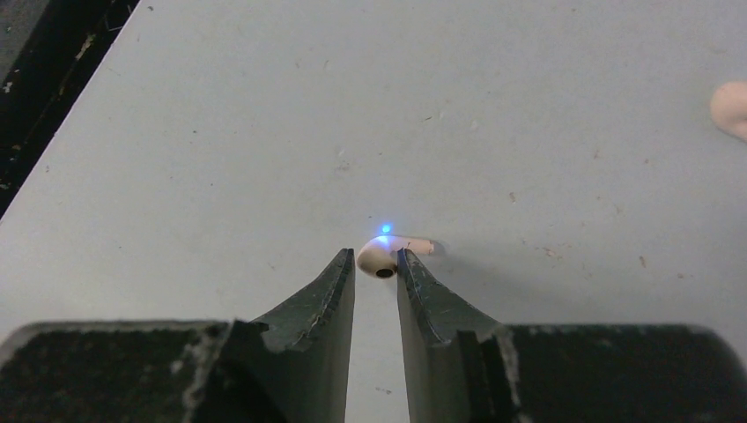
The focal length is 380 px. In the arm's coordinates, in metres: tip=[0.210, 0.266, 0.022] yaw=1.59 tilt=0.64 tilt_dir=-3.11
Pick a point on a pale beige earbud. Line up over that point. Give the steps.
Pale beige earbud: at (729, 96)
Where the gripper would land: (375, 247)
Error right in the image ≈ 0.131 m
Error up in the image ≈ 0.060 m
Image right, in the arm's axes = (cos(yaw), sin(yaw)) = (cos(1.59), sin(1.59)) = (-0.019, 1.000)
Image up, in the arm's axes = (-sin(yaw), cos(yaw)) = (-1.000, -0.019)
Move = error right × image right + error up × image up = 0.131 × (-0.019, 1.000) + 0.060 × (-1.000, -0.019) = (-0.062, 0.130) m
Goal = tip + move = (0.210, 0.266) + (-0.062, 0.130) = (0.148, 0.396) m
Distance to move = √((-0.062)² + 0.130²) = 0.144 m
Lined up before the move (within 0.02 m)? 0.144 ≥ 0.02, so no
